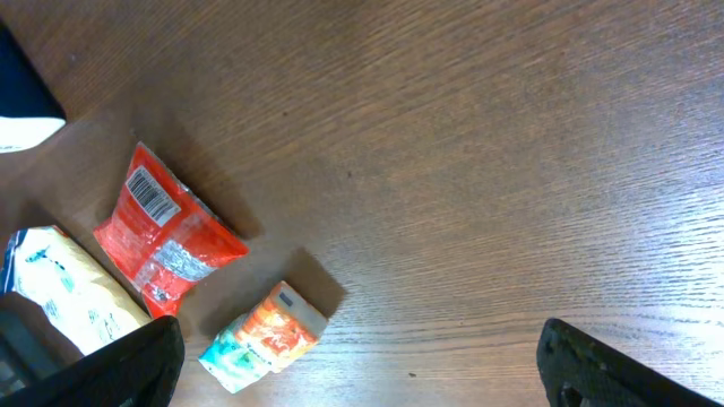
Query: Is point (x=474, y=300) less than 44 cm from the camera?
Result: yes
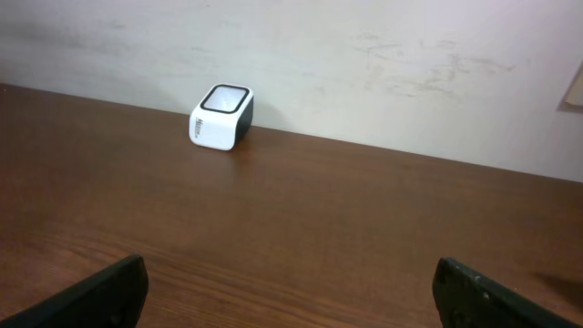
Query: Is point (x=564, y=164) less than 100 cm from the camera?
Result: yes
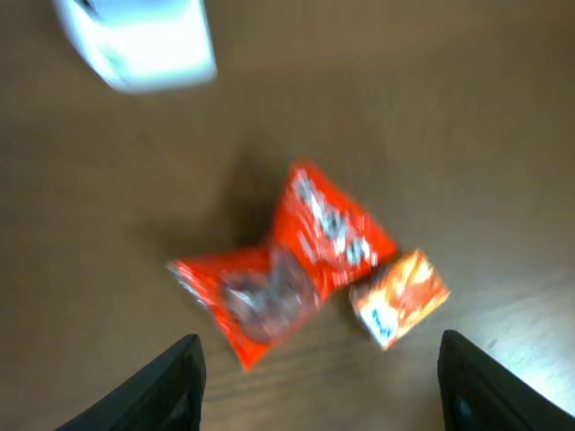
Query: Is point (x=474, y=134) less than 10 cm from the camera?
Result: no
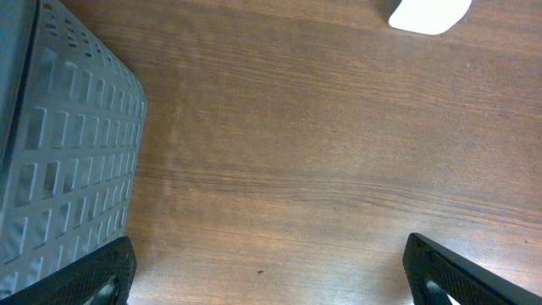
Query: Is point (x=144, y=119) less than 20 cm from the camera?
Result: no
